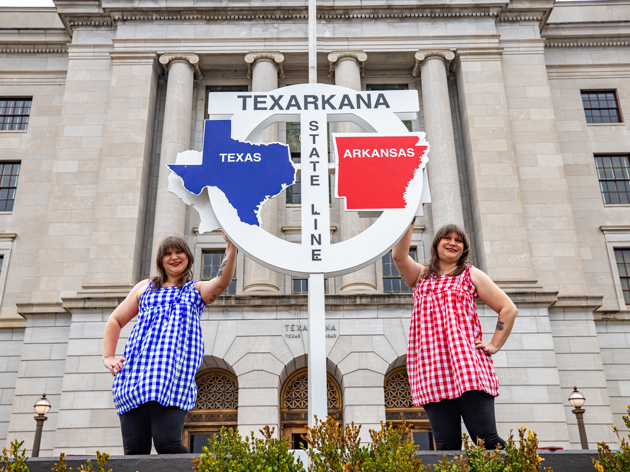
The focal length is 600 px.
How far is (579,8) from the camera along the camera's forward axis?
26605mm

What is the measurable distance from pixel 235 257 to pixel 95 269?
15.4 m

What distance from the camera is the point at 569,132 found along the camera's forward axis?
79.4 feet

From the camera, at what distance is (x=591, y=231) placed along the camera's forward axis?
22.6 meters

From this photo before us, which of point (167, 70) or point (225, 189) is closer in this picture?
point (225, 189)

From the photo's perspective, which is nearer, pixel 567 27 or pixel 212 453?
pixel 212 453

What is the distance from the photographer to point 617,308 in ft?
69.8

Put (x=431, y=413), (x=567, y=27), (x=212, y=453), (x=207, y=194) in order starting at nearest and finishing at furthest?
(x=212, y=453)
(x=431, y=413)
(x=207, y=194)
(x=567, y=27)

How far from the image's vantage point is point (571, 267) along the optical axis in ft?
66.7

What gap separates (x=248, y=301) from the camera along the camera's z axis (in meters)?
18.8

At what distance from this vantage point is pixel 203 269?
21267mm

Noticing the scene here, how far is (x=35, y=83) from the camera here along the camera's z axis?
24881 millimetres

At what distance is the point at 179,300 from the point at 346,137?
8.20ft

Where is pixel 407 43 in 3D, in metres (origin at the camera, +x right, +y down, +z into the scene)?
(3.59, -7.48, 23.50)

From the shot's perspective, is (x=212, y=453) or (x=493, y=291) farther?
(x=493, y=291)

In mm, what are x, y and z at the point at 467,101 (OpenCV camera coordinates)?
(5661, -4997, 22435)

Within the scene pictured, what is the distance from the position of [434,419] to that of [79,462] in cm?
284

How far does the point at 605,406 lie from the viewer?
18.6 metres

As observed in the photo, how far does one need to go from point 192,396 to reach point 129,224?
53.1 ft

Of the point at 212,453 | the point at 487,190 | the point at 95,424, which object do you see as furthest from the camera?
the point at 487,190

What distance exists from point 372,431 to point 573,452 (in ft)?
4.99

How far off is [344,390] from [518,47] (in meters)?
15.2

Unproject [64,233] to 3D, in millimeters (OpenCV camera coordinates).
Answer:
(-8662, -88, 20809)
